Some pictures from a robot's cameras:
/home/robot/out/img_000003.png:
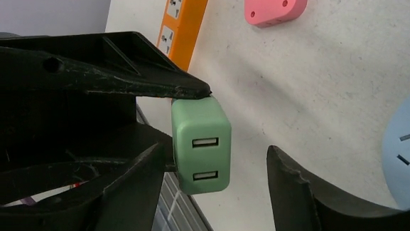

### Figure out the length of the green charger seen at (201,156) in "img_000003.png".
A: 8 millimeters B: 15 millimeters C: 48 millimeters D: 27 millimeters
C

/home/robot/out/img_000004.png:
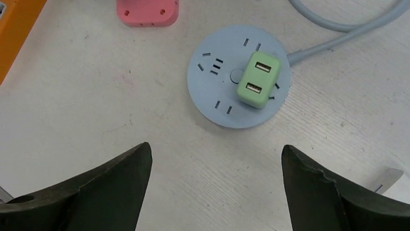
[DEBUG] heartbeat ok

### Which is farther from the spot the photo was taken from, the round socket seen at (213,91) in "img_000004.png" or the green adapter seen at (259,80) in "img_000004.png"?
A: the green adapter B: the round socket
B

